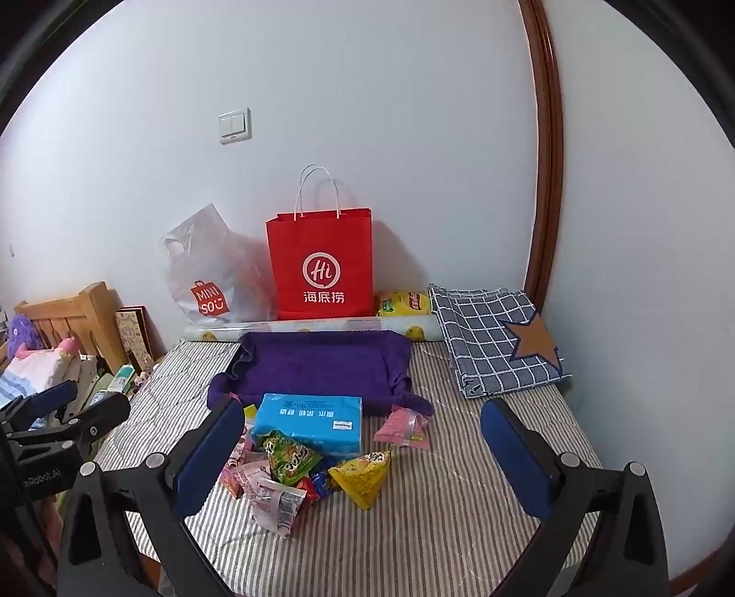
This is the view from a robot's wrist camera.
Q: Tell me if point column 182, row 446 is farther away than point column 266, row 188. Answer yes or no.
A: no
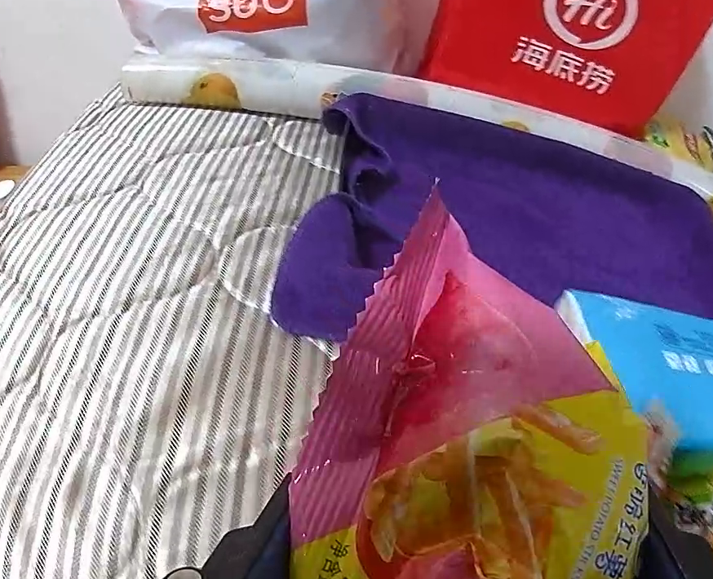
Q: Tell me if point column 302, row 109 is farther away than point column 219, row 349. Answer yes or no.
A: yes
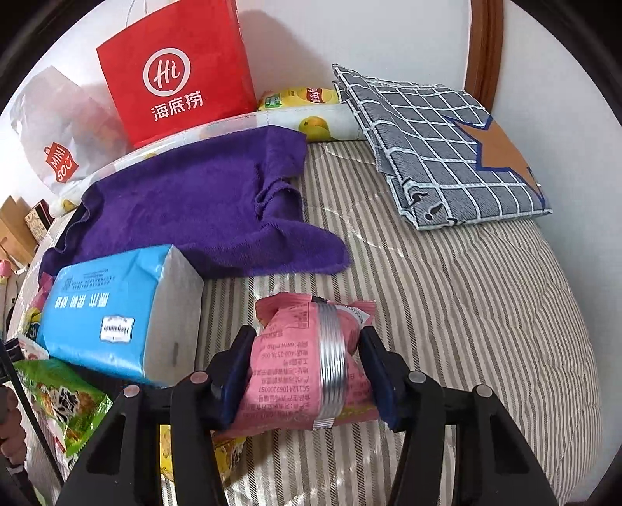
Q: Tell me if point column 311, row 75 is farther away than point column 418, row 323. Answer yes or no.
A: yes
